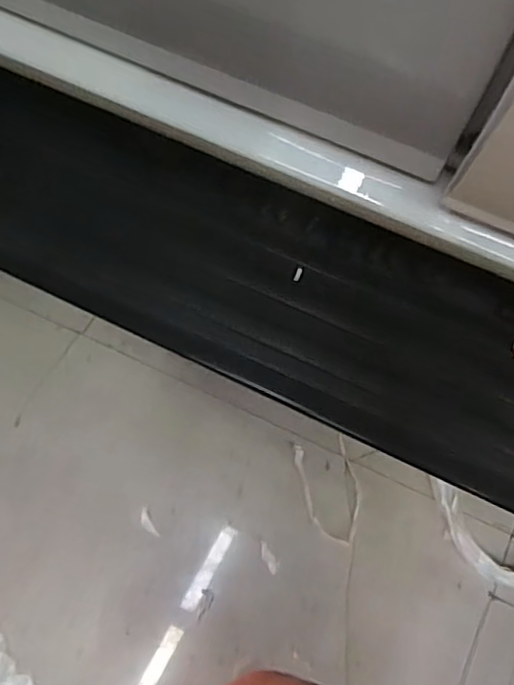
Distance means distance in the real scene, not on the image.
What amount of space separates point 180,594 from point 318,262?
45.7 centimetres

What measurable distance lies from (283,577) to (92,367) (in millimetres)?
367

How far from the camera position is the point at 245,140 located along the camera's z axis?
315 mm

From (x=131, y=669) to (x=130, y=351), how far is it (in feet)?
1.248

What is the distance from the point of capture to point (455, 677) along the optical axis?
620 millimetres

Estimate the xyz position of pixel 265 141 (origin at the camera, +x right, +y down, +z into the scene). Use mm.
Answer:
(5, -100, 312)

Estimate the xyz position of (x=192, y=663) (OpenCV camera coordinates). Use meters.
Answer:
(-0.069, 0.349, 0.662)

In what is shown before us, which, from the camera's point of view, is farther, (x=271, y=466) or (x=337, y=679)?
(x=271, y=466)

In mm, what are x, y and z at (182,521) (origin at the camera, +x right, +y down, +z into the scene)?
(-85, 211, 724)

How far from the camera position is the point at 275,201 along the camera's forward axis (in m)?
0.417

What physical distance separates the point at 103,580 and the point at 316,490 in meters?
0.262

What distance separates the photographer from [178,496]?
0.738 metres

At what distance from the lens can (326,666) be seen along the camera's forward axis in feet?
2.123

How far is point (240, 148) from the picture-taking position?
317 mm

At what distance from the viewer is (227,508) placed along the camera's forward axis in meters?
0.727

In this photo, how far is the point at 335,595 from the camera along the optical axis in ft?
2.234

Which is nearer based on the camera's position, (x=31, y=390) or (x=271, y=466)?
(x=271, y=466)

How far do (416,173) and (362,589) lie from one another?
20.80 inches

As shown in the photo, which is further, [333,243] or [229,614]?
[229,614]

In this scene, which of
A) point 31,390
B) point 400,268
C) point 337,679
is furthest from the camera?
point 31,390

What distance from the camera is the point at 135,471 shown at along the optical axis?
29.86 inches

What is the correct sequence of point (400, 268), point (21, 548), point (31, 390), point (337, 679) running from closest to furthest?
point (400, 268) → point (337, 679) → point (21, 548) → point (31, 390)

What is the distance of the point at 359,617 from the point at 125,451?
13.48 inches
